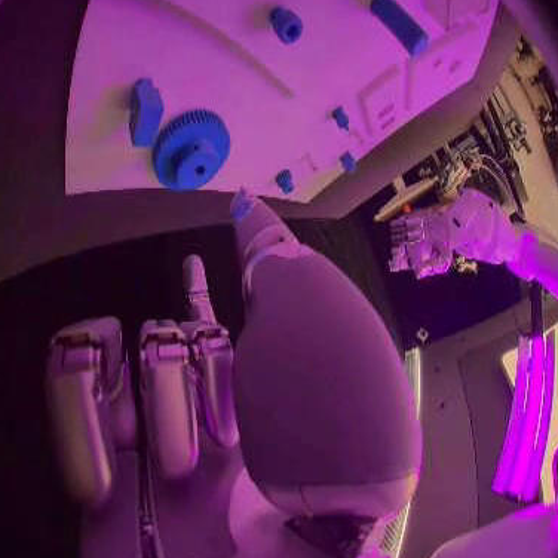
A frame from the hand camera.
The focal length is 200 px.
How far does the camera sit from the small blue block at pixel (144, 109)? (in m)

It's 0.064m away.

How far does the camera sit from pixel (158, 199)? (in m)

It's 0.158m away.

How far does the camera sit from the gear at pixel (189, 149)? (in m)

It's 0.114m away.

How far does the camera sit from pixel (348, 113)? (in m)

It's 0.199m away.

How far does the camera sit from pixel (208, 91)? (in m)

It's 0.100m away.

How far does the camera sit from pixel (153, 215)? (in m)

It's 0.173m away.

